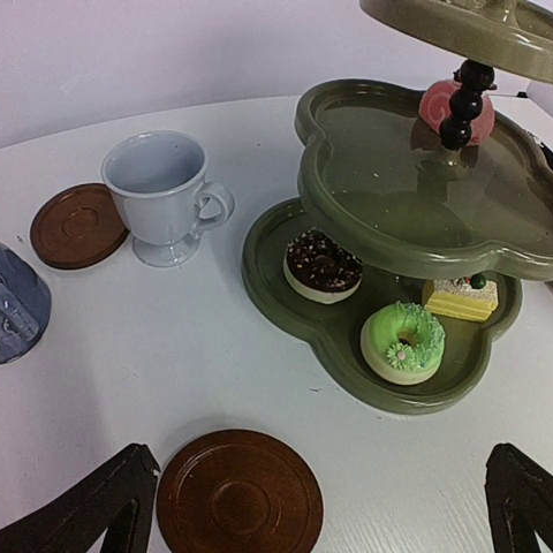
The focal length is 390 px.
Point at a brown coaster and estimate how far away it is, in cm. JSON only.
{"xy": [78, 229], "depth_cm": 33.4}
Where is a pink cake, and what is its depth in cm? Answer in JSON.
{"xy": [434, 103], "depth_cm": 29.8}
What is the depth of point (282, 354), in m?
0.305
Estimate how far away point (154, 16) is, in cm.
39.7
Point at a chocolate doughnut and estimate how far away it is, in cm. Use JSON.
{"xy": [323, 271], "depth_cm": 32.7}
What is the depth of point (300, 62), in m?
0.551
